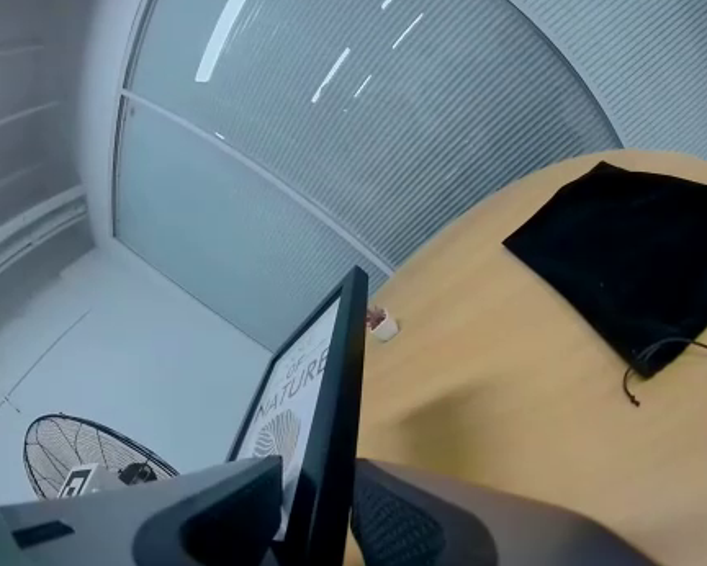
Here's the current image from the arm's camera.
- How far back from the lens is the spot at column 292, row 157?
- 1019 millimetres
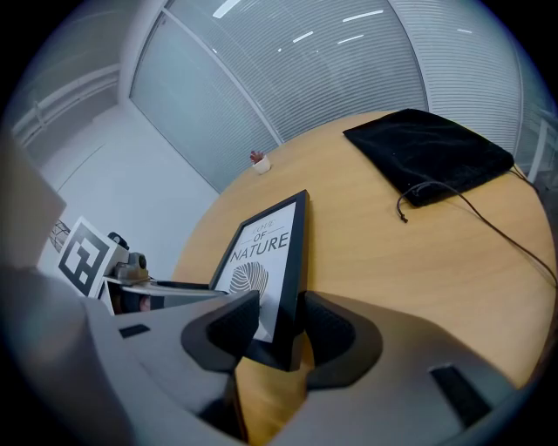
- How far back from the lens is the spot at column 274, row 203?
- 275 millimetres
